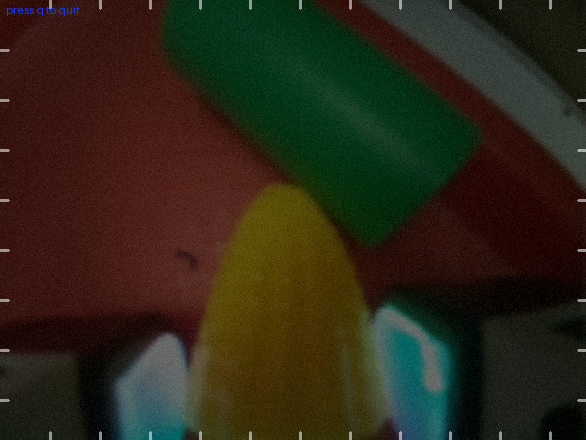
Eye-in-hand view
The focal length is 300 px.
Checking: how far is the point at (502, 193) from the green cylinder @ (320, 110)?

The 3D distance between the point at (502, 193) and the green cylinder @ (320, 110) comes to 4.3 centimetres.

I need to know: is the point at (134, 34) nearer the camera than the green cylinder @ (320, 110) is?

no

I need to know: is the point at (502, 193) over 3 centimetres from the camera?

yes

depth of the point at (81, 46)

The depth of the point at (81, 46) is 8.8 centimetres.

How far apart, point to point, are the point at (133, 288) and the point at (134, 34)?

The straight-line distance between the point at (133, 288) and the point at (134, 34) is 7.5 centimetres.

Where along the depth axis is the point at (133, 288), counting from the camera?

The photo places the point at (133, 288) at a depth of 7.3 centimetres.

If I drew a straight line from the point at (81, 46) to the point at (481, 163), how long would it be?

The vector from the point at (81, 46) to the point at (481, 163) has a length of 11.5 centimetres.

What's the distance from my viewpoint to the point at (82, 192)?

Seen from the camera, the point at (82, 192) lies at a depth of 7.8 centimetres.

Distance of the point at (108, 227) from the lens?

From the lens, the point at (108, 227) is about 7.6 centimetres away.

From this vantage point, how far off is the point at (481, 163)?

Looking through the camera, the point at (481, 163) is about 5.9 centimetres away.

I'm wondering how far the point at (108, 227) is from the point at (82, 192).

The estimated distance from the point at (108, 227) to the point at (82, 192) is 1.3 centimetres.

